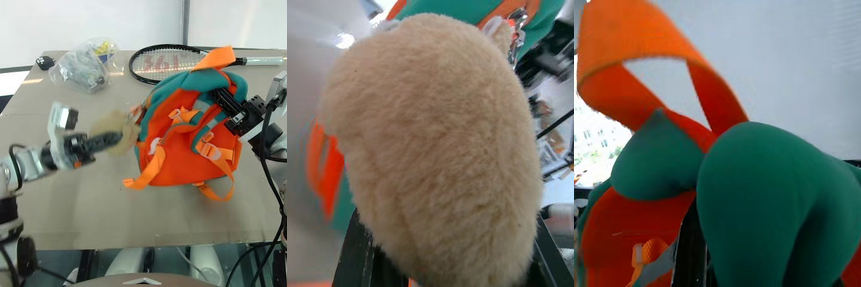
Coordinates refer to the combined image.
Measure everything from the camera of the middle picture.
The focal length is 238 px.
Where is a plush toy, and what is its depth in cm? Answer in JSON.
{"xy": [442, 149], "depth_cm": 5.6}
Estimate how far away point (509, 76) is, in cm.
6.3
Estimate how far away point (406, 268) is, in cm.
6.0
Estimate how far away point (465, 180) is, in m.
0.055
